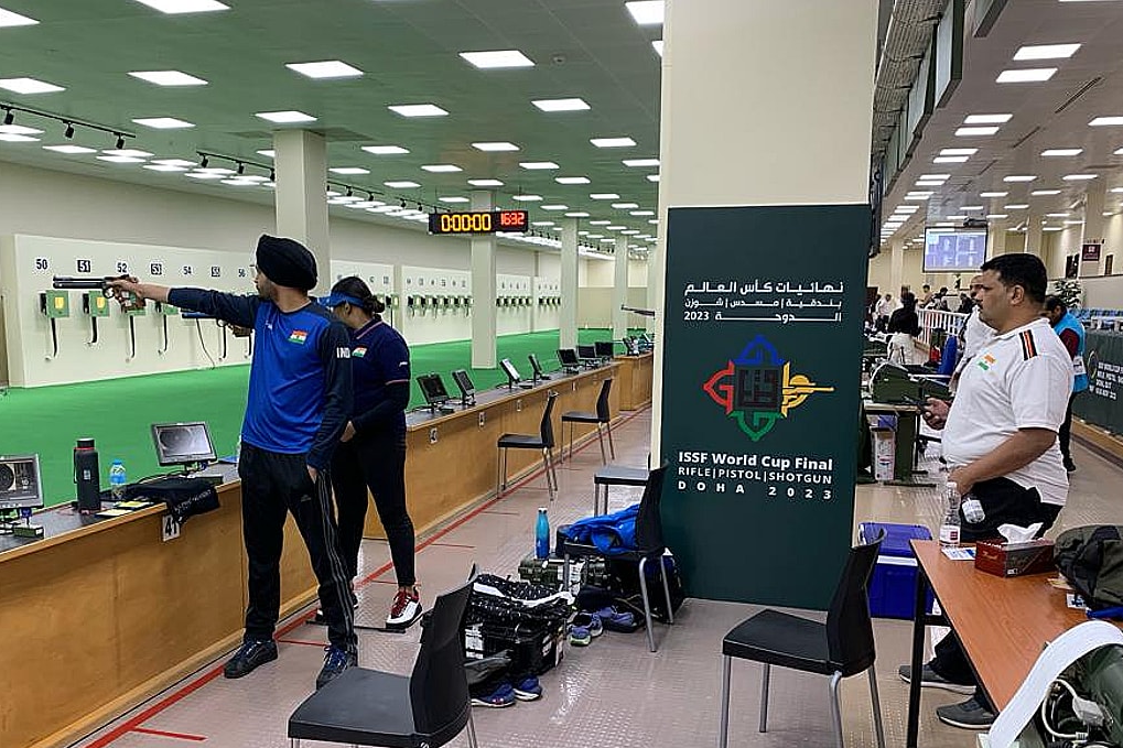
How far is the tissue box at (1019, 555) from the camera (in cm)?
245.7
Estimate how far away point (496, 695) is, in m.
3.236
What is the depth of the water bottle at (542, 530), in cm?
419.9
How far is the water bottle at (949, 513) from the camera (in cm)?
293.4
